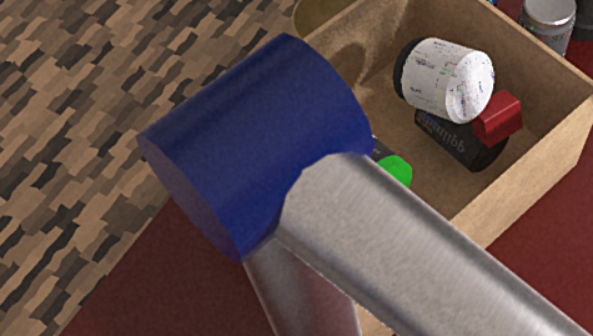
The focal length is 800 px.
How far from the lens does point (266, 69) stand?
1.044 feet

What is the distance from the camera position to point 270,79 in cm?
31.6

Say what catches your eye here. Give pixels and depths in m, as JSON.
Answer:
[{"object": "jar", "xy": [443, 79], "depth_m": 0.896}, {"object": "block", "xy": [498, 119], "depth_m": 0.948}]

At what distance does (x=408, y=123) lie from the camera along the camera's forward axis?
3.596ft

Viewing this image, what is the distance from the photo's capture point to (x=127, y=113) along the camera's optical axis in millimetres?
2088

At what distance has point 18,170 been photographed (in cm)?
203.2

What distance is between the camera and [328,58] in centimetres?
102.9

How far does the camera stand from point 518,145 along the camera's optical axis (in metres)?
1.061

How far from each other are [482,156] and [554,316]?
0.695 metres

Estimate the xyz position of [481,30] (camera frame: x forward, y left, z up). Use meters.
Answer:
(1.016, -0.238, 0.177)

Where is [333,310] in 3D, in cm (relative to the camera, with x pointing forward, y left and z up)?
(43.2, -2.0, -7.7)

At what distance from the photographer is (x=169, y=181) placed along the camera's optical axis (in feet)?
1.108

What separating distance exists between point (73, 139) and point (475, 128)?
1331 mm

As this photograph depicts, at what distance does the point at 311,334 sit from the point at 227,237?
0.151m
